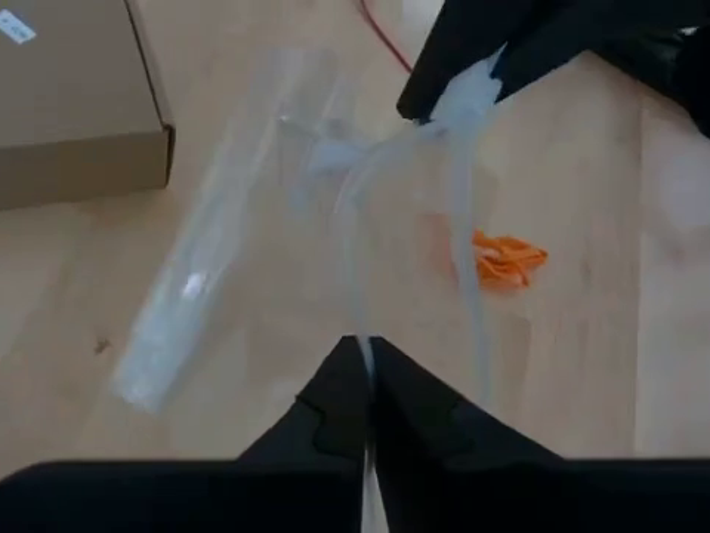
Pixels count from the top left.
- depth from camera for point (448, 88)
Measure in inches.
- Approx. 4.5 inches.
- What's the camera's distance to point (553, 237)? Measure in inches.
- Approx. 13.8 inches.
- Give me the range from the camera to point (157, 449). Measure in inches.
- Approx. 8.1 inches.
